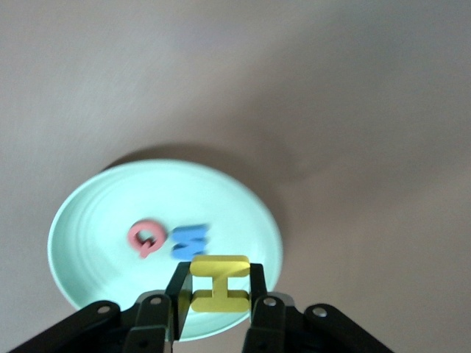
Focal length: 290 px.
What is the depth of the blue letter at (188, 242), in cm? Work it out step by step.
Real span ≈ 2.9 cm
Edge pixels: (175, 242), (207, 242)
Apparent span = 207 − 175 = 32 px
Distance from the camera = focal length × real span ÷ apparent span = 290 × 2.9 ÷ 32 = 26.3 cm
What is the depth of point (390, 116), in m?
0.23
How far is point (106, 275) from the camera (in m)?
0.27
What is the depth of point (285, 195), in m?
0.26
